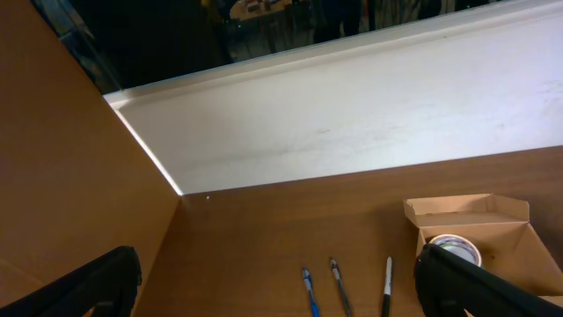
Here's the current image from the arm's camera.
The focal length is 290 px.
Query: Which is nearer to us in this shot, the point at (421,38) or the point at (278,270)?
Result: the point at (421,38)
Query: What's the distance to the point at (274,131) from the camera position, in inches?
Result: 31.0 in
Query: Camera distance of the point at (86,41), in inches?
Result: 28.8 in
